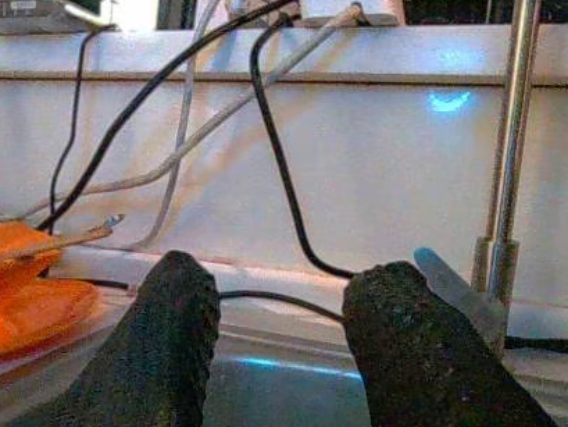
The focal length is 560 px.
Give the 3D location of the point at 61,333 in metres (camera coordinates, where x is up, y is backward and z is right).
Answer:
(-0.086, -0.388, -0.162)

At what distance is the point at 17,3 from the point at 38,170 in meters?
0.16

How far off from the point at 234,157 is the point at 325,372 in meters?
0.20

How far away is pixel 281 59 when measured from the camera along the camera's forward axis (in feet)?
1.45

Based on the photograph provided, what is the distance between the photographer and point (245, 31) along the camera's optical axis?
454mm

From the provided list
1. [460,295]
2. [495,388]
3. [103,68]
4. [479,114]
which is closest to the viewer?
[495,388]

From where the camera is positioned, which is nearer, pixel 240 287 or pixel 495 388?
pixel 495 388

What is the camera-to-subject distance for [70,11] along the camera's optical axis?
479mm

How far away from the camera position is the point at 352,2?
1.334 feet

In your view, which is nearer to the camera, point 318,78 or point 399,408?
point 399,408

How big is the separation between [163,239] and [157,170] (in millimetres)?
85

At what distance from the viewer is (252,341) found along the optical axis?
1.355 feet

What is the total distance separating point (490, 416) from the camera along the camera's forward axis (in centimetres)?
6.5

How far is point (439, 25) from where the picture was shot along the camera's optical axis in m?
0.42

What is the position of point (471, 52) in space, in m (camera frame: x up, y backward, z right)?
(0.115, -0.411, 0.133)

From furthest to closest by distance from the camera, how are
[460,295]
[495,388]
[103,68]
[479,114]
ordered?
[103,68]
[479,114]
[460,295]
[495,388]

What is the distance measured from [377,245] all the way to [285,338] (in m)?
0.11

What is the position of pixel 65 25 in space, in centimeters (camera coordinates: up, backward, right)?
(16.8, -49.0, -19.5)

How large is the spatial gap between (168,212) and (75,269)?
0.372 feet

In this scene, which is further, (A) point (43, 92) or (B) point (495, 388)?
(A) point (43, 92)

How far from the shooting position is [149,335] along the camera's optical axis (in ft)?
0.25

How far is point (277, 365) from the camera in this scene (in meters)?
0.39

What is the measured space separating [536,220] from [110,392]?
16.42 inches
